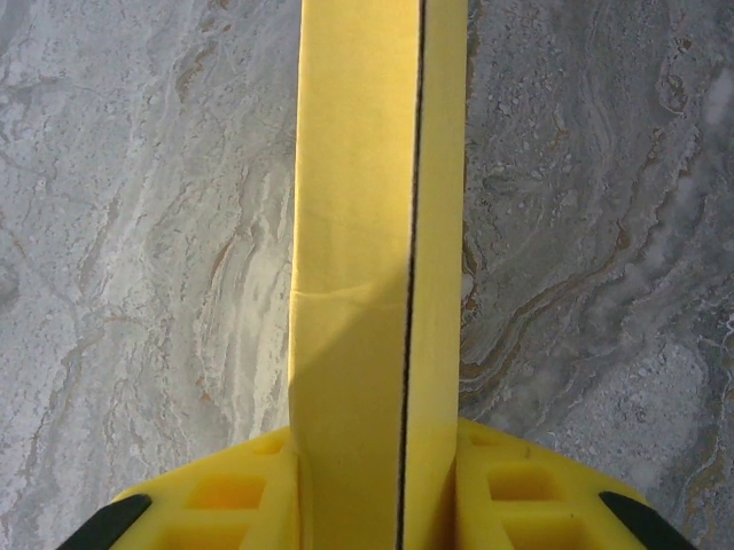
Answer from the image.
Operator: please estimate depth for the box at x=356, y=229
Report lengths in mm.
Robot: 69 millimeters
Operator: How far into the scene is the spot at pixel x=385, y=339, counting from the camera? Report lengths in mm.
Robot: 66 millimeters
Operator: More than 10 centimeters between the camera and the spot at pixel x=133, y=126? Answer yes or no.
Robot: yes
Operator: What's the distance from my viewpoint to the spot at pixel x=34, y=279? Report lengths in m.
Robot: 0.208 meters
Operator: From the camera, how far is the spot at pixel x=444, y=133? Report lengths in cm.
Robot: 7.4 centimeters
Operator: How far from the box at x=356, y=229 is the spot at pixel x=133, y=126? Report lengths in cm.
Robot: 20.1 centimeters
